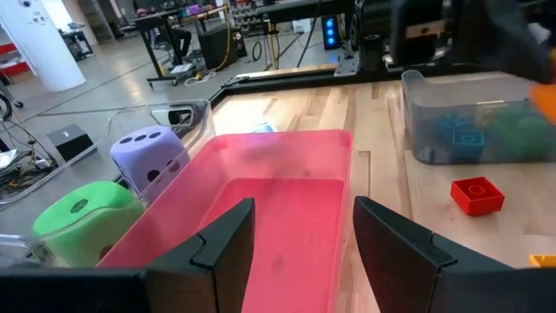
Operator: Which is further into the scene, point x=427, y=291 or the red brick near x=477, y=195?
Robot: the red brick near x=477, y=195
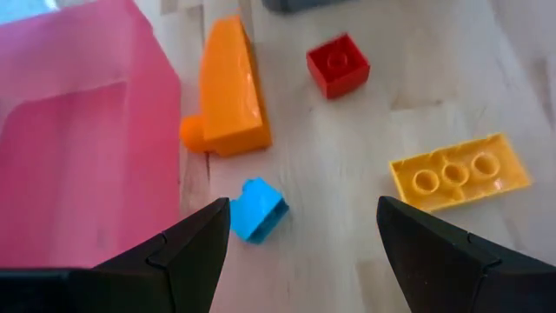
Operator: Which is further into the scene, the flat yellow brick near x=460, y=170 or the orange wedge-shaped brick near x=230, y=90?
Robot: the orange wedge-shaped brick
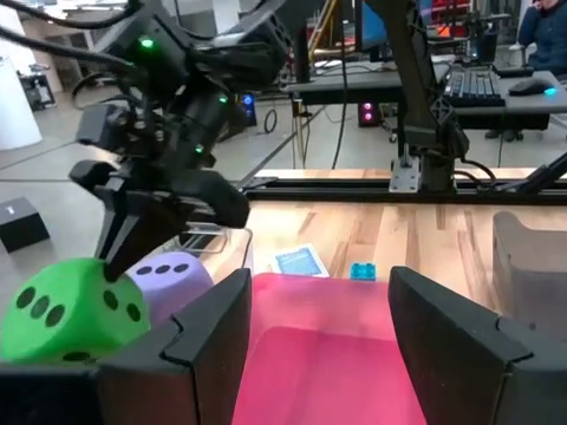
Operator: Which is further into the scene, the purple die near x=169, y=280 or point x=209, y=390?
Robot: the purple die near x=169, y=280
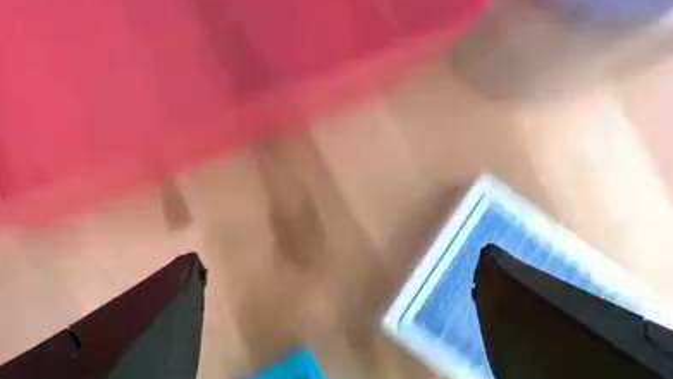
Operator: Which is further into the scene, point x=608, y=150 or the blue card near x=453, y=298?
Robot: point x=608, y=150
